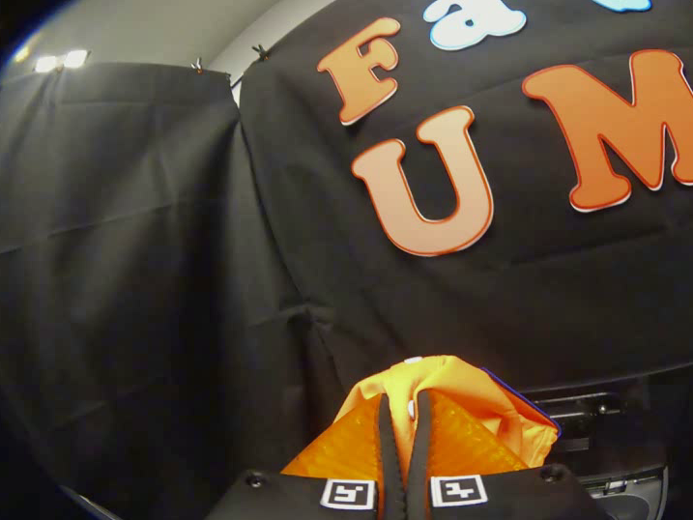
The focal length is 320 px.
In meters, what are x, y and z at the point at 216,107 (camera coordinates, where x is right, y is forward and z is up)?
(-0.463, 0.893, 0.579)

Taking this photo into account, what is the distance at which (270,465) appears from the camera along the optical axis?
0.66 m

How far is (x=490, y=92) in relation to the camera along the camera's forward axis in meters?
0.51

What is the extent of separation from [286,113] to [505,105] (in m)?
0.65

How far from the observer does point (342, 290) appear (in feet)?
2.86

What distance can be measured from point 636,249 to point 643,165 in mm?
184

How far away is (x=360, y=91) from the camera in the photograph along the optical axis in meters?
0.72

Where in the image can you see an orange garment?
(487, 403)

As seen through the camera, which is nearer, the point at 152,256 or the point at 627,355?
the point at 627,355

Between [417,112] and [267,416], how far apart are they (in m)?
0.92

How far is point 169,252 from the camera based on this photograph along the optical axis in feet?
2.21

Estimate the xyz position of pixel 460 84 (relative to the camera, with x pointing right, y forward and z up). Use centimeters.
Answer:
(22.2, 54.6, 43.4)

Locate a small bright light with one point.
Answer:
(62,60)

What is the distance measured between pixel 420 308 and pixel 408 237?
0.21 m

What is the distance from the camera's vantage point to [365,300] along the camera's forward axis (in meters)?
0.87

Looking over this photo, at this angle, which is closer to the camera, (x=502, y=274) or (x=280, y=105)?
(x=502, y=274)

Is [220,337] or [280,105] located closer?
[220,337]

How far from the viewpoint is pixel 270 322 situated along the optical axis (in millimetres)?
798

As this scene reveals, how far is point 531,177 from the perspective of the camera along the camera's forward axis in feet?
1.66

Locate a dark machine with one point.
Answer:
(647, 418)
